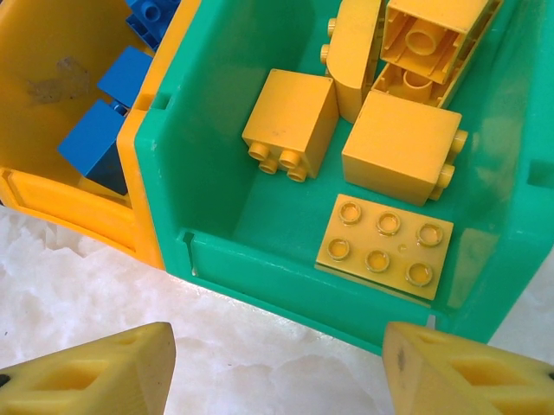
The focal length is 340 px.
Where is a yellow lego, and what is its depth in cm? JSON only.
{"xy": [391, 246], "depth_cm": 13.7}
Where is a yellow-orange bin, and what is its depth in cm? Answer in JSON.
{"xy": [54, 42], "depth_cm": 18.8}
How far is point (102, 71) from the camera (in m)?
0.216
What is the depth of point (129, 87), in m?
0.191
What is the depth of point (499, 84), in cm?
12.6
